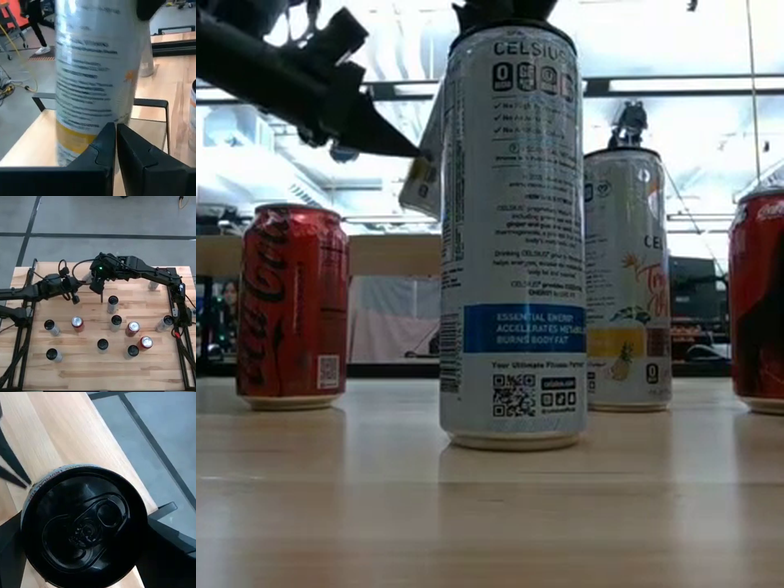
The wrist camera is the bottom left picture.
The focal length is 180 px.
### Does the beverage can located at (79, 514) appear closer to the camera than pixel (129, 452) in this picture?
Yes.

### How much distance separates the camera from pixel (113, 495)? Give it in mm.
82 millimetres.

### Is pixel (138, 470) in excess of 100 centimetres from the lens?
Yes.

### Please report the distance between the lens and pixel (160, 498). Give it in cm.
158.5 centimetres.

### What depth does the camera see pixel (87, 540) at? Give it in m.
0.079 metres.

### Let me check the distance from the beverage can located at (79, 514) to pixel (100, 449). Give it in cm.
24.4 centimetres.

